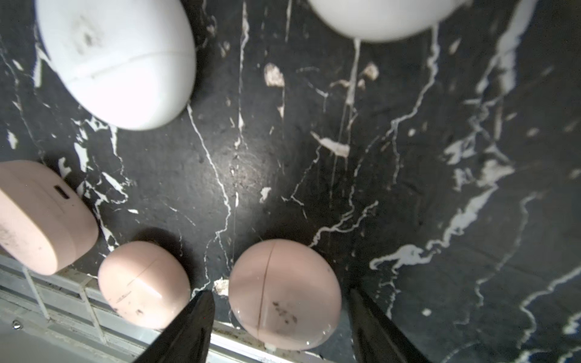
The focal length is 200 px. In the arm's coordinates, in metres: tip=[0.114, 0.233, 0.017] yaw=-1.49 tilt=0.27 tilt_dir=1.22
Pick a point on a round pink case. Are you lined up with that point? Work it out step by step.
Round pink case: at (284, 294)
Going straight down, the gripper lands at: (282, 299)
Error right in the picture ≈ 0.004 m
Error up in the picture ≈ 0.017 m
Picture right, in the arm's axes = (cos(yaw), sin(yaw)) = (cos(-1.49), sin(-1.49)) = (0.081, -0.997)
Picture up, in the arm's axes = (-sin(yaw), cos(yaw)) = (0.997, 0.081)
Move = error right * picture right + error up * picture up = 0.004 * (0.081, -0.997) + 0.017 * (0.997, 0.081) = (0.017, -0.003) m
Target = tip + move = (0.114, 0.233) + (0.017, -0.003) = (0.131, 0.230) m
Length of the move = sqrt(0.017^2 + (-0.003)^2) = 0.017 m
Lined up (within 0.02 m)? 0.017 < 0.02, so yes
